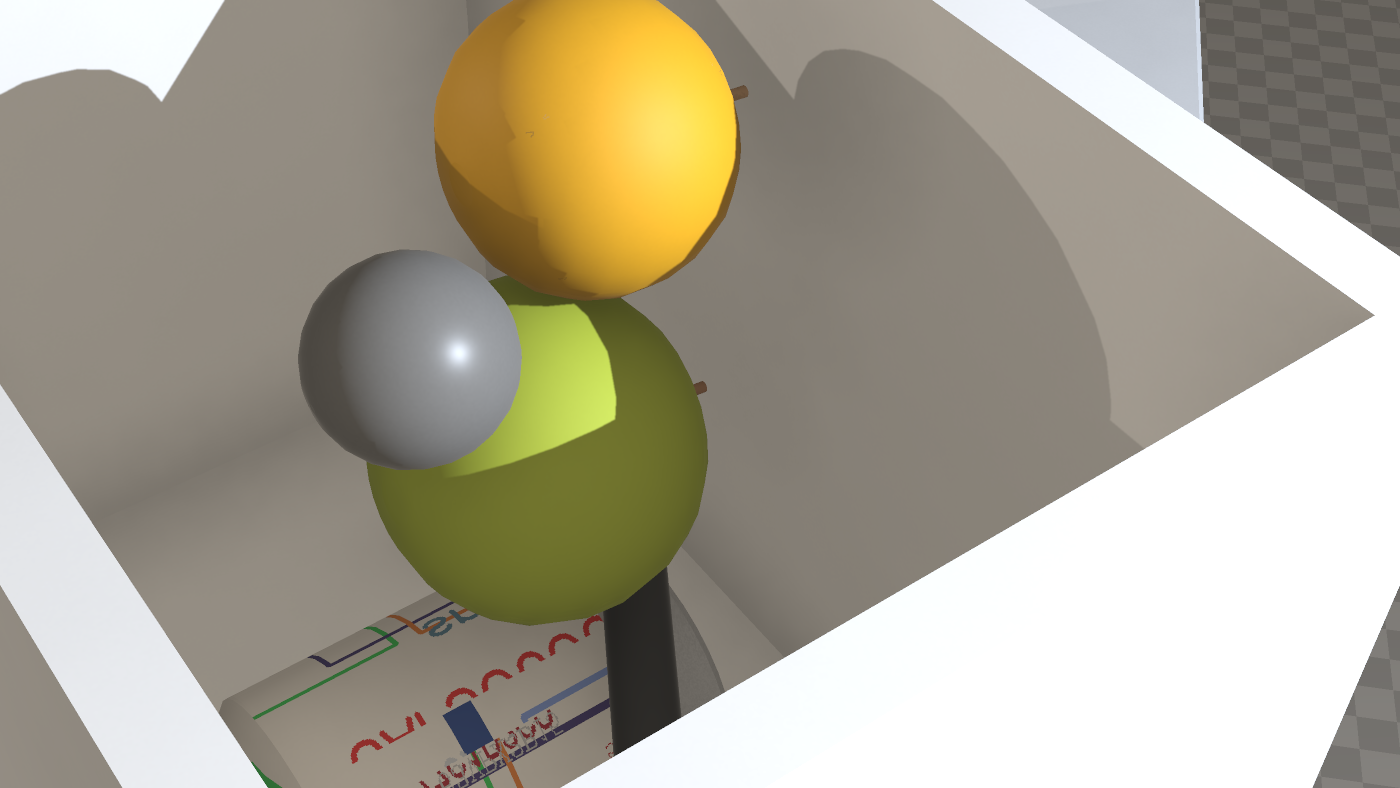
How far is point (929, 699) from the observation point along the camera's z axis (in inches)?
9.51

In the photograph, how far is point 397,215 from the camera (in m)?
0.541

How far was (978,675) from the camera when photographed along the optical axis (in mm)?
246

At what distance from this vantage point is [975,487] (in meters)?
0.401

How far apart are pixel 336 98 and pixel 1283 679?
0.954ft

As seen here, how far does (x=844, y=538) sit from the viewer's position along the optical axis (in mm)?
458

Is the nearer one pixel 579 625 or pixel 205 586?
pixel 579 625

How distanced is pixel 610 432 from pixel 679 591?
6.54 inches

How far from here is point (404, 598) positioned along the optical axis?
0.525m

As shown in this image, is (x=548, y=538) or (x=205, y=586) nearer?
(x=548, y=538)

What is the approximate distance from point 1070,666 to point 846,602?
209 millimetres

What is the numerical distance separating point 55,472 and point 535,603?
0.442 feet

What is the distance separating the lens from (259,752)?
1.323 ft

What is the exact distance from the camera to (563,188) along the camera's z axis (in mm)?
348

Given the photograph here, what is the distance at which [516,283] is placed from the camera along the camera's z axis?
0.388 m

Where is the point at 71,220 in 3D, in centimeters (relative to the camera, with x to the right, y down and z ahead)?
(-15.4, -4.2, 47.6)

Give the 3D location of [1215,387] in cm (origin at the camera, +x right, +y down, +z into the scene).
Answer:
(8.7, -0.1, 32.6)

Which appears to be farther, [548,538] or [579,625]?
[579,625]

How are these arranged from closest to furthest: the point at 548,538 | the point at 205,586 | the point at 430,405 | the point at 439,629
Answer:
the point at 430,405 < the point at 548,538 < the point at 439,629 < the point at 205,586

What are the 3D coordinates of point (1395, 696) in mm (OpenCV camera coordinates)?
(511, 222, 1428)

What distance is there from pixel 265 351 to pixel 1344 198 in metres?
1.501

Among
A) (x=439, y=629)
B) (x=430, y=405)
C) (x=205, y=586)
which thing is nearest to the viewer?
(x=430, y=405)

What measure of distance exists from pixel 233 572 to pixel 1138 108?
0.302 m
